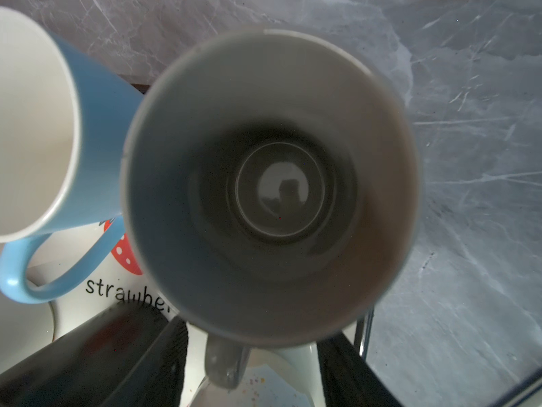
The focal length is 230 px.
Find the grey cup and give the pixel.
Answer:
(272, 176)

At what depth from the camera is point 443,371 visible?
173mm

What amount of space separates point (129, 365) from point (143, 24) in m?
0.240

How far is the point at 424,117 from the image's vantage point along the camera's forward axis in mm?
165

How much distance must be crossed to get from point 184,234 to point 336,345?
63 millimetres

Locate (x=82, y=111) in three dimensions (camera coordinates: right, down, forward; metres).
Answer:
(-0.066, -0.031, 0.075)

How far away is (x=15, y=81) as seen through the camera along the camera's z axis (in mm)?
96

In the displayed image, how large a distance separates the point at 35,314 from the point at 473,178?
13.92 inches

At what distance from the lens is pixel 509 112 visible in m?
0.160

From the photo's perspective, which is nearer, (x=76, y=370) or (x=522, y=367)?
(x=76, y=370)

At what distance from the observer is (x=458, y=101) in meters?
0.162

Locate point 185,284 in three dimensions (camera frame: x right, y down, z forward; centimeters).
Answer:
(-2.7, 2.3, 7.0)

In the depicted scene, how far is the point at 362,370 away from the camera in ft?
0.224

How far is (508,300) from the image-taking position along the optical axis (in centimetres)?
16.7

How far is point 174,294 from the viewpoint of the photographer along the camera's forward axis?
65 millimetres

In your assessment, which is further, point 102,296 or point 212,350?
point 102,296

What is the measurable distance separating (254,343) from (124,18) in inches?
9.78

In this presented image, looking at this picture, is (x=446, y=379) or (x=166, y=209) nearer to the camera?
(x=166, y=209)
